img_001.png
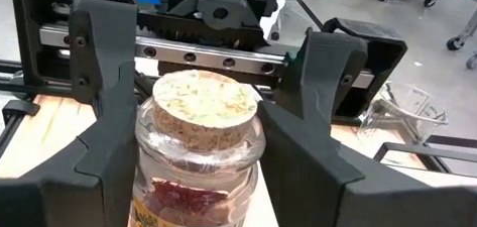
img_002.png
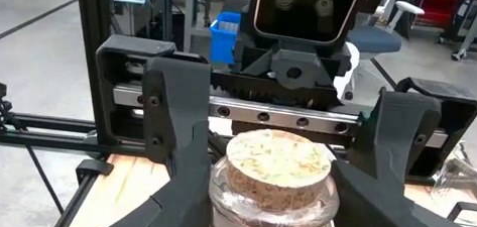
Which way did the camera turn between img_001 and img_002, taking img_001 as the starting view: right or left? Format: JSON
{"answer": "left"}
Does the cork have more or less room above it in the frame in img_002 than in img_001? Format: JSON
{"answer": "more"}
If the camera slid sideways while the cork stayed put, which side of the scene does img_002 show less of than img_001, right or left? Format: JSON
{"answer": "right"}
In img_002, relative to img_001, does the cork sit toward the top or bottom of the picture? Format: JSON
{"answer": "bottom"}
